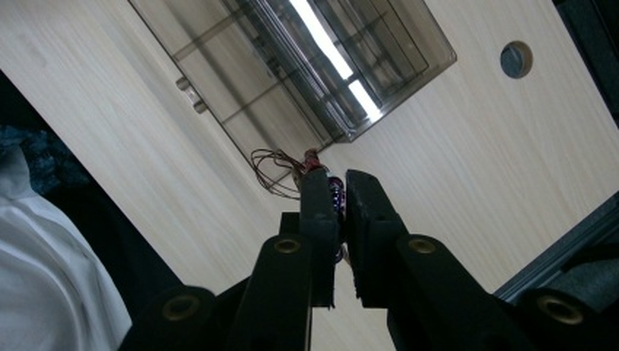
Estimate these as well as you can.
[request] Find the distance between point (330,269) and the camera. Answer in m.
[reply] 0.082
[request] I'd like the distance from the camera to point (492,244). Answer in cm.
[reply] 44.1
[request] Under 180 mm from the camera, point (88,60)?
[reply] No
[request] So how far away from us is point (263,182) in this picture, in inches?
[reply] 15.1
